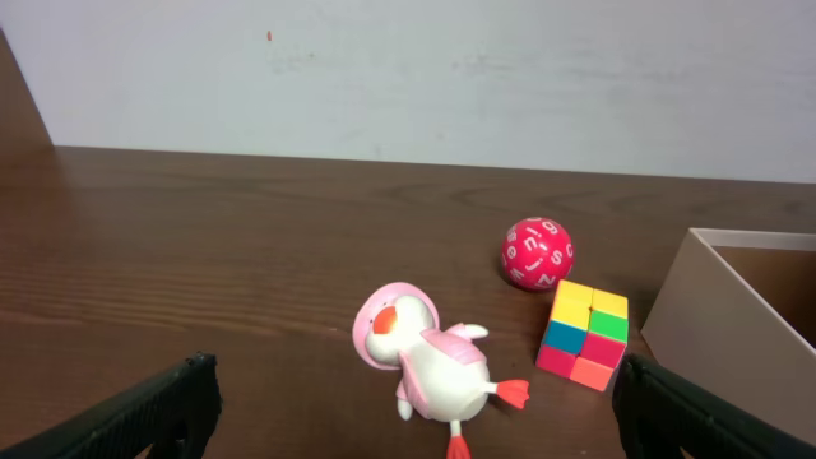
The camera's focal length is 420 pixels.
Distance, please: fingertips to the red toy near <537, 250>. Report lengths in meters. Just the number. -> 0.271
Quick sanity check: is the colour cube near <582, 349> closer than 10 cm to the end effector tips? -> No
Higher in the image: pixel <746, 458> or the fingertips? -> The fingertips
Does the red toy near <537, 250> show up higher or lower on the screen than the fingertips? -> Higher
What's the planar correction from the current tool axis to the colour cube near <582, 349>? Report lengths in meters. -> 0.115 right and 0.122 down
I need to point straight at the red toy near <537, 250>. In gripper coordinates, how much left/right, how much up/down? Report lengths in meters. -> 0.105 right and 0.094 down
